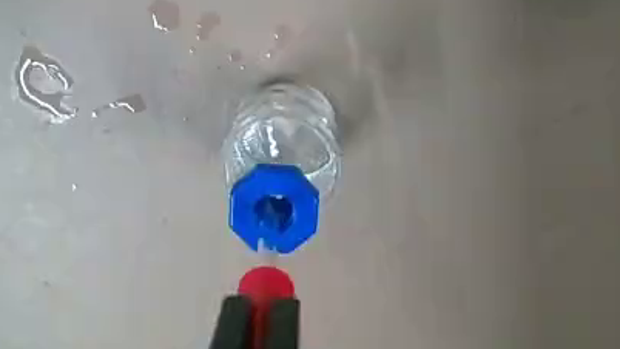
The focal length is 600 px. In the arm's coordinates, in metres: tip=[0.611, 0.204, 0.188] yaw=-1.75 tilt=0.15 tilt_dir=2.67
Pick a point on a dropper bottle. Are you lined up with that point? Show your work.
Dropper bottle: at (286, 128)
Going straight down, the gripper lands at: (273, 271)
Error right in the image ≈ -0.002 m
Error up in the image ≈ 0.018 m
Image right, in the arm's axes = (cos(yaw), sin(yaw)) = (cos(-1.75), sin(-1.75)) = (-0.178, -0.984)
Image up, in the arm's axes = (-sin(yaw), cos(yaw)) = (0.984, -0.178)
Move = error right × image right + error up × image up = -0.002 × (-0.178, -0.984) + 0.018 × (0.984, -0.178) = (0.018, -0.001) m
Target = tip + move = (0.611, 0.204) + (0.018, -0.001) = (0.629, 0.203) m
Distance to move = √(0.018² + (-0.001)²) = 0.018 m
Lined up (within 0.02 m)? 0.018 < 0.02, so yes
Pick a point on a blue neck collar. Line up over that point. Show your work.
Blue neck collar: at (273, 209)
Going straight down, the gripper lands at: (273, 271)
Error right in the image ≈ -0.005 m
Error up in the image ≈ -0.004 m
Image right, in the arm's axes = (cos(yaw), sin(yaw)) = (cos(-1.75), sin(-1.75)) = (-0.178, -0.984)
Image up, in the arm's axes = (-sin(yaw), cos(yaw)) = (0.984, -0.178)
Move = error right × image right + error up × image up = -0.005 × (-0.178, -0.984) + (-0.004) × (0.984, -0.178) = (-0.003, 0.006) m
Target = tip + move = (0.611, 0.204) + (-0.003, 0.006) = (0.608, 0.210) m
Distance to move = √((-0.003)² + 0.006²) = 0.007 m
Already lined up (within 0.02 m)? 0.007 < 0.02, so yes
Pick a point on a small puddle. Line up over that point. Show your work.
Small puddle: at (43, 85)
Going straight down, the gripper lands at: (273, 271)
Error right in the image ≈ -0.142 m
Error up in the image ≈ 0.025 m
Image right, in the arm's axes = (cos(yaw), sin(yaw)) = (cos(-1.75), sin(-1.75)) = (-0.178, -0.984)
Image up, in the arm's axes = (-sin(yaw), cos(yaw)) = (0.984, -0.178)
Move = error right × image right + error up × image up = -0.142 × (-0.178, -0.984) + 0.025 × (0.984, -0.178) = (0.050, 0.135) m
Target = tip + move = (0.611, 0.204) + (0.050, 0.135) = (0.661, 0.339) m
Distance to move = √(0.050² + 0.135²) = 0.144 m
Already lined up (within 0.02 m)? 0.144 ≥ 0.02, so no
